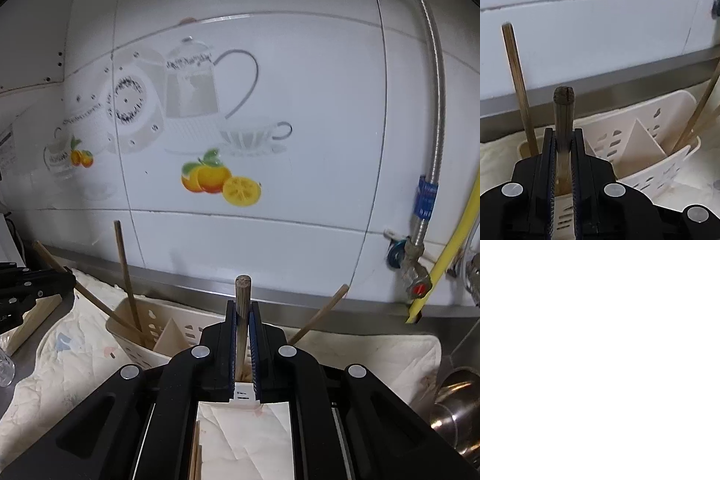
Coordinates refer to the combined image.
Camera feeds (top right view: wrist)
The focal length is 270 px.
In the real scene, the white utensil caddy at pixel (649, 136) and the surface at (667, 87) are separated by 15.1 cm, point to point.
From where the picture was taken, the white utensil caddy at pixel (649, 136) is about 27.6 cm away.
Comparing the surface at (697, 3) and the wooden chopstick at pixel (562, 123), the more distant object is the surface at (697, 3).
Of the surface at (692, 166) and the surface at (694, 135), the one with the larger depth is the surface at (692, 166).
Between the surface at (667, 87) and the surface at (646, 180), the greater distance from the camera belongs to the surface at (667, 87).
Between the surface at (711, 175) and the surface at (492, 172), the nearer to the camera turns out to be the surface at (492, 172).
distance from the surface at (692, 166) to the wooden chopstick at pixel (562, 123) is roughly 34.0 cm
